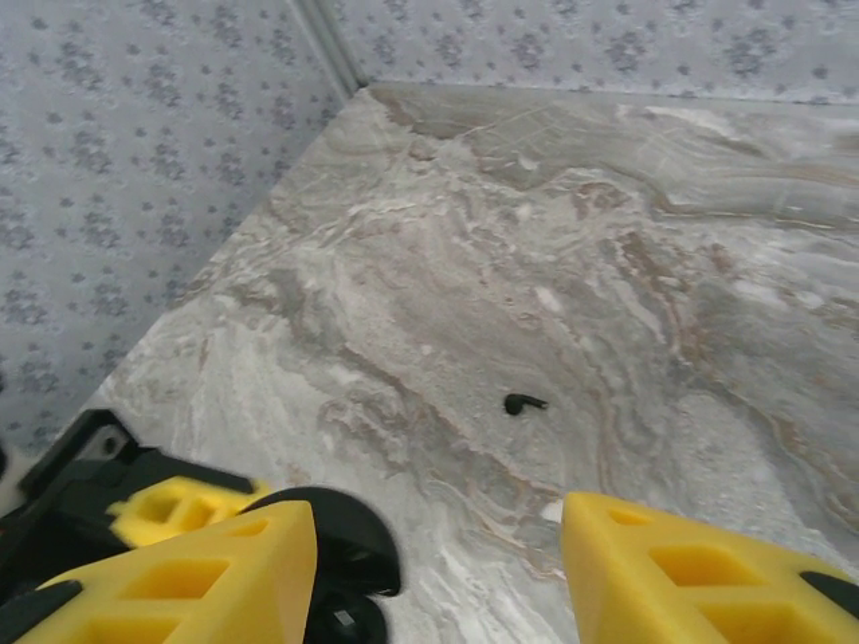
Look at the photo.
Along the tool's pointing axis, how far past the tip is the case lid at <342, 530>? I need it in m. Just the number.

0.027

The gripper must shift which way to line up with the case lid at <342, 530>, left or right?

left

